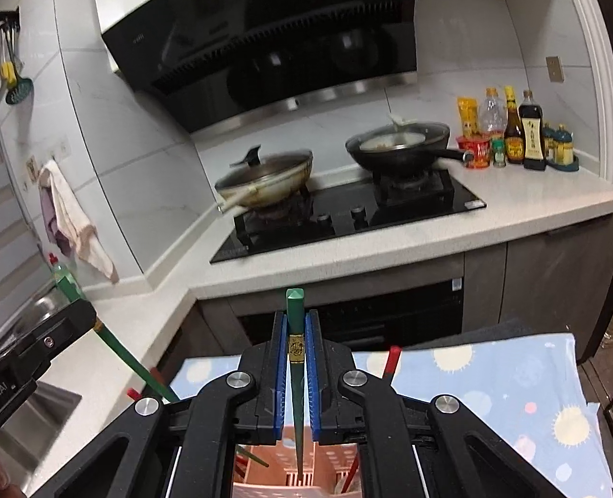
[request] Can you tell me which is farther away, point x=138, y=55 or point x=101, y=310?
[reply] Point x=101, y=310 is farther.
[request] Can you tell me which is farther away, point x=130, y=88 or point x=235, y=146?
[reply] Point x=235, y=146 is farther.
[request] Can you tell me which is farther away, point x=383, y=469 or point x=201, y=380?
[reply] Point x=201, y=380 is farther.
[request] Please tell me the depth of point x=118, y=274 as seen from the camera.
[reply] Close to 753 millimeters.
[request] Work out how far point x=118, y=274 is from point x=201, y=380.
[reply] About 481 millimeters.
